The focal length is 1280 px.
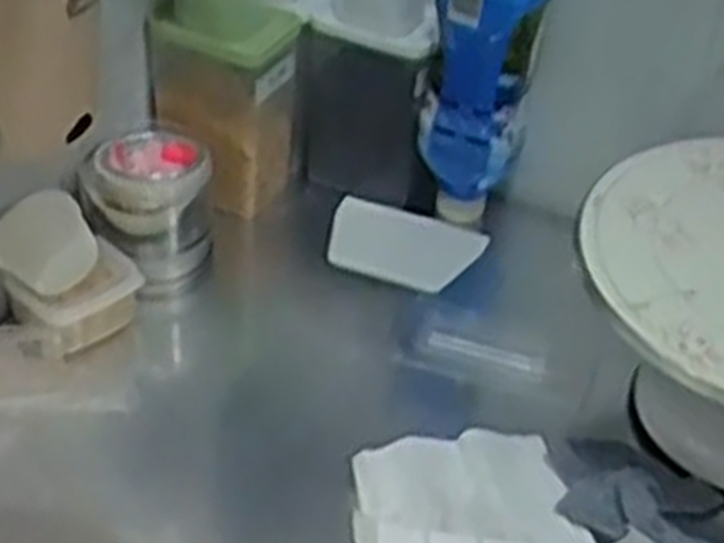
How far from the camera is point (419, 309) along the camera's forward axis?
104.5 cm

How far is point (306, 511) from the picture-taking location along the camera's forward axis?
4.390 ft

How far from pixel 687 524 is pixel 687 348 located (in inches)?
4.82

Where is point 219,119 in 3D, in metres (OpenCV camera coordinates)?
(-0.118, -0.125, 1.061)

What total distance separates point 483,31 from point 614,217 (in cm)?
20.3

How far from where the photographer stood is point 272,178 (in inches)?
42.75

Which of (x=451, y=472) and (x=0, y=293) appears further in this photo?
(x=0, y=293)

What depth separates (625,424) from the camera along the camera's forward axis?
0.949m

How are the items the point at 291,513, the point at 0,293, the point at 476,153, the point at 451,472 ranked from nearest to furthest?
the point at 451,472 < the point at 0,293 < the point at 476,153 < the point at 291,513

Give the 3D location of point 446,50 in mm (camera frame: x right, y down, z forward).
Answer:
(68, -178, 1032)

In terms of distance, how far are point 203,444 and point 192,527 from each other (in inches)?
4.43

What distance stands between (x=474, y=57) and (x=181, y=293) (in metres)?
0.303

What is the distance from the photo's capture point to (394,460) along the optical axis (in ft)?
2.761

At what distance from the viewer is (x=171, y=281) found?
40.86 inches

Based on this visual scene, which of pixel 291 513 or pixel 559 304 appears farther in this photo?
pixel 291 513

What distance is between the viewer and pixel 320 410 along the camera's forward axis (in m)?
1.244

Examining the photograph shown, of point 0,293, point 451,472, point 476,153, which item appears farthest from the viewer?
point 476,153

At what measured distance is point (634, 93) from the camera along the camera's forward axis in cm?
117.4

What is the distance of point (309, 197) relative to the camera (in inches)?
44.29

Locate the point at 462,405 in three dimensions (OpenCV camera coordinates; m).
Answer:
(0.087, 0.117, 1.120)

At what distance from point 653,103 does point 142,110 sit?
0.456 meters

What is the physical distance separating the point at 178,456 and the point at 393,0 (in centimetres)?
55.7

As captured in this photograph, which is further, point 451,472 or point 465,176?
point 465,176
